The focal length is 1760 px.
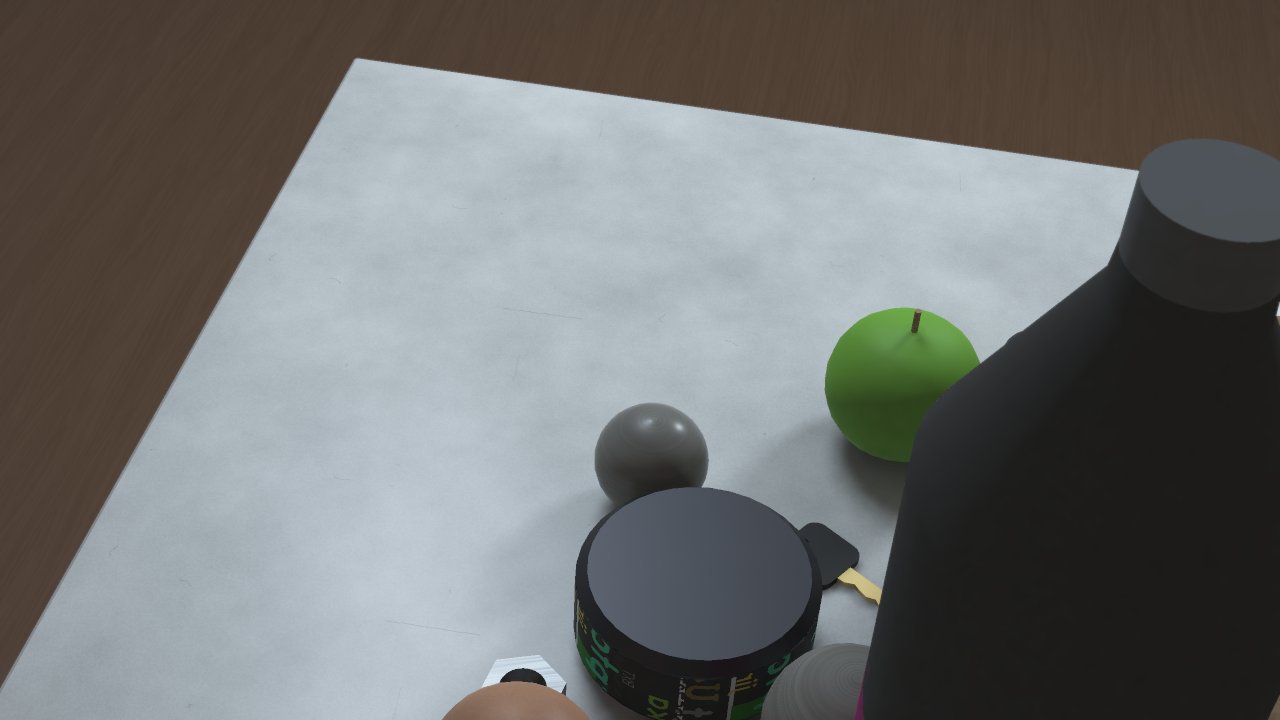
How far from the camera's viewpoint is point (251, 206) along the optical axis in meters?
1.765

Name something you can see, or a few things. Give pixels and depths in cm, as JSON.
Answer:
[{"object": "ball", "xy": [649, 452], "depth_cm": 63.7}]

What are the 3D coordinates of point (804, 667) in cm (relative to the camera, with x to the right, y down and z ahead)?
(5.2, 9.7, 55.4)

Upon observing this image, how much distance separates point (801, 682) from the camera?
1.802ft

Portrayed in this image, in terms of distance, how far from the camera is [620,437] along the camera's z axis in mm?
642

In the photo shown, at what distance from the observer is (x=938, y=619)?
0.359 meters

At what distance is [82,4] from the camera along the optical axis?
2.024 meters

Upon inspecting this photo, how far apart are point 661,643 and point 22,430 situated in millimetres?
1090

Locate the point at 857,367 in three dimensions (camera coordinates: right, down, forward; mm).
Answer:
(82, 3, 663)

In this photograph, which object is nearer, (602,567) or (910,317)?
(602,567)

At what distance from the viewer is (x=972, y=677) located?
357 mm

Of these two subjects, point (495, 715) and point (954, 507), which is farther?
point (495, 715)

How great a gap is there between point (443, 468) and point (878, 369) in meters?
0.171

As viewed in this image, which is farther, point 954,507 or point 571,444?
point 571,444

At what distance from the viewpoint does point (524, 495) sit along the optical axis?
671 millimetres

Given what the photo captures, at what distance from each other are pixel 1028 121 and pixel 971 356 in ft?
4.348

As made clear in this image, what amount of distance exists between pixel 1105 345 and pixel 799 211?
0.488 m

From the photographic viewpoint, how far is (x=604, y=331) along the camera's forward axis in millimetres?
741
